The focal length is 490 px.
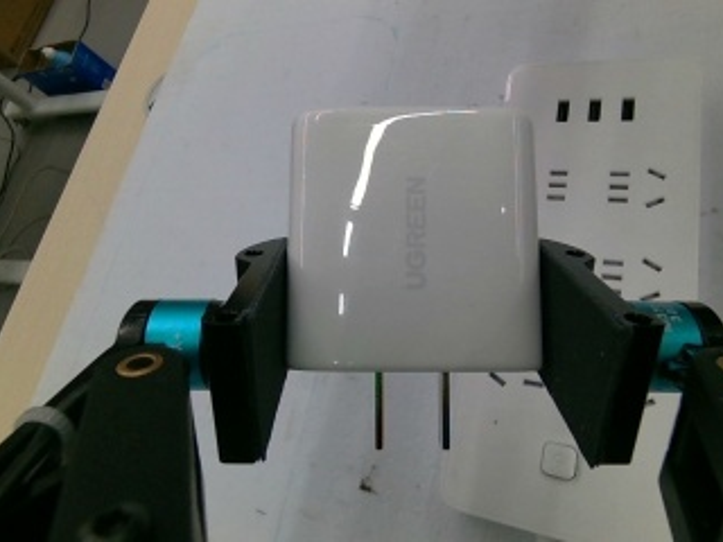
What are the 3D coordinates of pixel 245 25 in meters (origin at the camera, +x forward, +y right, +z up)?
(0.389, -0.092, 0.195)

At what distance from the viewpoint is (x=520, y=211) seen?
81 mm

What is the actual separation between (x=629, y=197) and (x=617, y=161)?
0.73 inches

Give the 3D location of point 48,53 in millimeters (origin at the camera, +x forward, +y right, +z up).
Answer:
(1456, -930, 648)

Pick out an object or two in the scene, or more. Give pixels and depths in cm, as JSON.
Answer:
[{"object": "white charger", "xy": [414, 238], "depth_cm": 7.9}]

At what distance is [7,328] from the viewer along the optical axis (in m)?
0.384

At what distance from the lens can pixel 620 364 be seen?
6.3 cm

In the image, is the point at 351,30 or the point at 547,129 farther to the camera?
the point at 351,30

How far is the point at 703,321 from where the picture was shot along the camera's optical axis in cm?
6.9

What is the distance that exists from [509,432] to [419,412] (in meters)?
0.054

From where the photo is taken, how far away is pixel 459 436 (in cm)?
19.8

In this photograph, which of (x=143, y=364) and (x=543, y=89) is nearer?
(x=143, y=364)

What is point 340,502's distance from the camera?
23.5 centimetres

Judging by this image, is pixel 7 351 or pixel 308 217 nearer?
pixel 308 217

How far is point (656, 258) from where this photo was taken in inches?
7.75

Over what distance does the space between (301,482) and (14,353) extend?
10.46 inches

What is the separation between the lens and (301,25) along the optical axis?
0.366 metres
